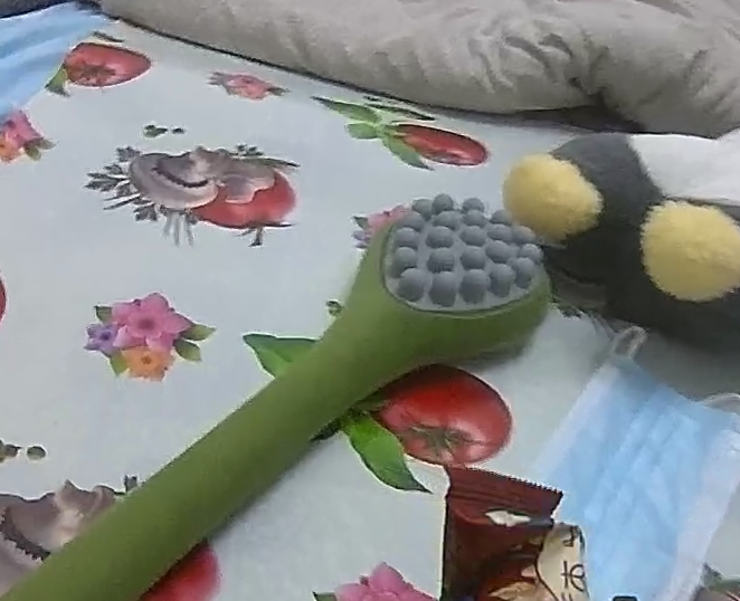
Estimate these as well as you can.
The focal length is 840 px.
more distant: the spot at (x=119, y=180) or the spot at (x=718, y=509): the spot at (x=119, y=180)
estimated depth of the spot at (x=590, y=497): 36.4cm
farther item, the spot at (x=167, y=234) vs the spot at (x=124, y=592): the spot at (x=167, y=234)
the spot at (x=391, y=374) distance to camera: 38.6cm
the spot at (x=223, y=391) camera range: 37.3cm
